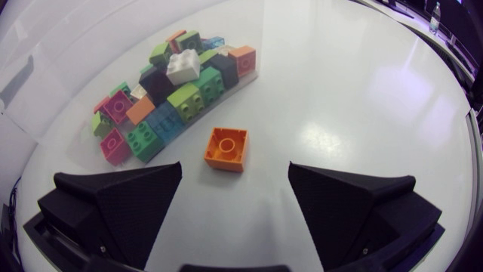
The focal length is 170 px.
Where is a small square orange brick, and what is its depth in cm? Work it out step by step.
Location: (226, 148)
Opposite edges: (223, 169), (228, 129)
Apparent size = √((228 − 223)² + (169 − 129)²) = 40 px
True size ≈ 3.5 cm
Depth = focal length × true size ÷ apparent size = 170 × 3.5 ÷ 40 = 14.9 cm
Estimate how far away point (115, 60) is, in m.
0.087
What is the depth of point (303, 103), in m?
0.183
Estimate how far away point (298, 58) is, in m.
0.237
